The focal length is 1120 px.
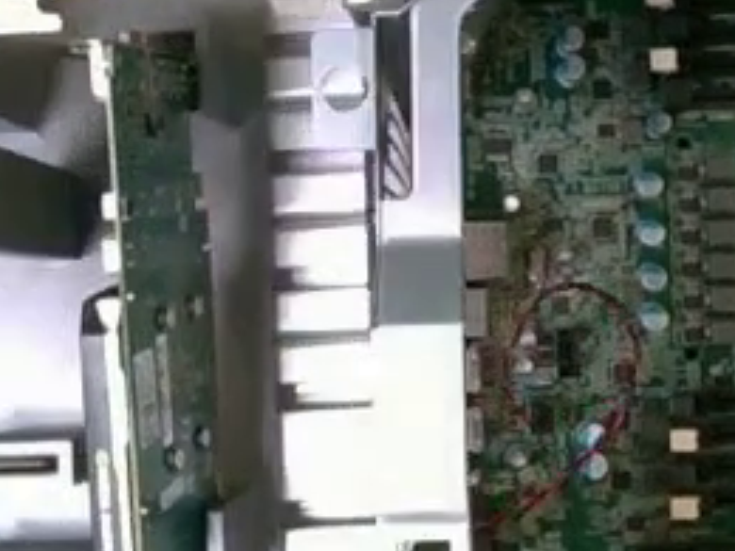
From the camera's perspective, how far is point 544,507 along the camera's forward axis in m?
0.352

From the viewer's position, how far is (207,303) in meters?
0.353

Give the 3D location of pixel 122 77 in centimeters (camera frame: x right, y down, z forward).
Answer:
(-6.4, -5.2, 29.6)

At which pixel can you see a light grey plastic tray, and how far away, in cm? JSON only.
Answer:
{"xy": [303, 360], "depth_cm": 38.1}

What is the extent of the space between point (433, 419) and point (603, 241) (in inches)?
6.50

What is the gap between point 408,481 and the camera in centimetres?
20.4

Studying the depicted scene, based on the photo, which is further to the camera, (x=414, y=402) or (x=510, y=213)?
(x=510, y=213)

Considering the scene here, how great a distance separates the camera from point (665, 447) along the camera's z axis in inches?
13.63

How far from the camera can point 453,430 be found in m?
0.203

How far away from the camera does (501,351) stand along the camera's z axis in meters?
0.352

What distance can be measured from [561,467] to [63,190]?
18.2 centimetres

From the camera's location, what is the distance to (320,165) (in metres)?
0.382

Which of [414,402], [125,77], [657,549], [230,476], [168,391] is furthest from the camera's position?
[230,476]

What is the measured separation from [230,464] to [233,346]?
3.9 centimetres

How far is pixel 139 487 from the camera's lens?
302 mm

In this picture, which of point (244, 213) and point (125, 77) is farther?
point (244, 213)

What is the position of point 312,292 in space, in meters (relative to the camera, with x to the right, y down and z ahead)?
(-0.018, 0.006, 0.381)

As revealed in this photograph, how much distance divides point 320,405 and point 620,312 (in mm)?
106
